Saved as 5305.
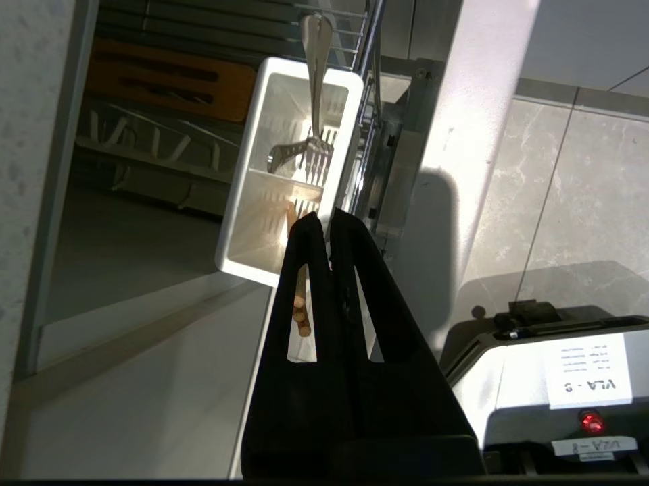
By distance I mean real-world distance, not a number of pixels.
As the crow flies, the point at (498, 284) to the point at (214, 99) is 67.0 cm.
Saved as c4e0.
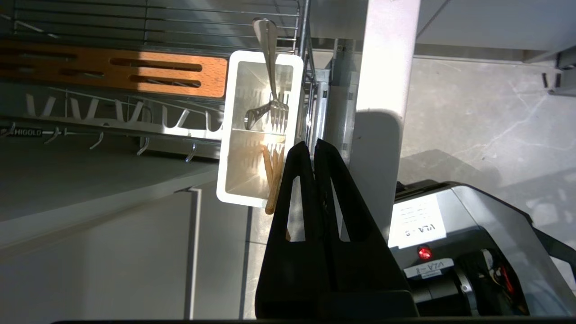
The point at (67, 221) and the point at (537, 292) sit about 78.5 cm from each other.
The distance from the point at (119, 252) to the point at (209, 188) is 24.2 cm.
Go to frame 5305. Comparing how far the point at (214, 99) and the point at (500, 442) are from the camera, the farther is the point at (500, 442).
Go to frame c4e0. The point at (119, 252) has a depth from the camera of 33.0 cm.
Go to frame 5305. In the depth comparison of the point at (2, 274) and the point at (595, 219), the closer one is the point at (2, 274).
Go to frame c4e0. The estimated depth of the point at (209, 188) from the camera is 56.3 cm.
